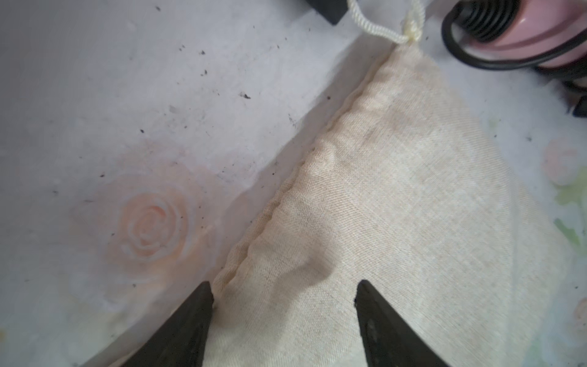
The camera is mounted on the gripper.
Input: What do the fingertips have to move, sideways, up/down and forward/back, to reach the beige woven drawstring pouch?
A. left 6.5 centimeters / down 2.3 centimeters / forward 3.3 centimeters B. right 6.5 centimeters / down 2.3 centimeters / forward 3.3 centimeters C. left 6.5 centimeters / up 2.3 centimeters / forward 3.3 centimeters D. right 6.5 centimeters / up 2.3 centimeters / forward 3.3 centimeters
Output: D. right 6.5 centimeters / up 2.3 centimeters / forward 3.3 centimeters
